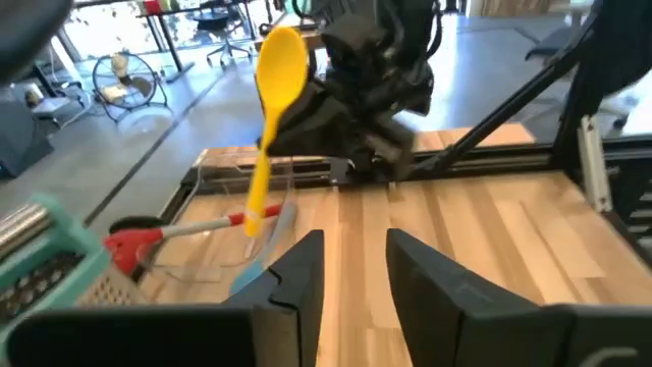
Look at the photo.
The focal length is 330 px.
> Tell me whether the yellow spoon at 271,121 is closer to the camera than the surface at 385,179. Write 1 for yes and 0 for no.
1
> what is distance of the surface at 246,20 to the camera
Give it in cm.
406.5 cm
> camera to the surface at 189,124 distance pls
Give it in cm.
307.2 cm
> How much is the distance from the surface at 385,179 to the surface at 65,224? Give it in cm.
48.3 cm
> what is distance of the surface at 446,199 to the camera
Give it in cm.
57.8 cm
